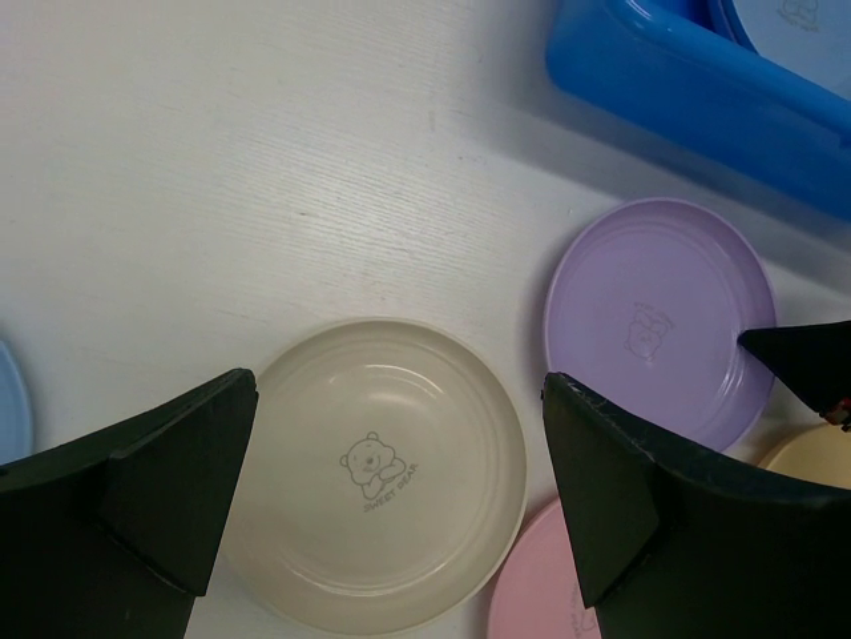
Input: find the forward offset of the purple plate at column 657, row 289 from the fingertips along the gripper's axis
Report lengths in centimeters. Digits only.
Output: 19.4
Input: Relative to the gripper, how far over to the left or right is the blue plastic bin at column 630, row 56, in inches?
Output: right 5.1
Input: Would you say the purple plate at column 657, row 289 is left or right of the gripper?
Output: right
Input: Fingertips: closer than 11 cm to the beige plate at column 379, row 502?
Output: No.
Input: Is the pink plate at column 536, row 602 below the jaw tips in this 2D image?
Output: Yes.
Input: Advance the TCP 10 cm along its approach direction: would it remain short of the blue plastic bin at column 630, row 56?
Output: Yes.
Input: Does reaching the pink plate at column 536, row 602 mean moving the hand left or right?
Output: right
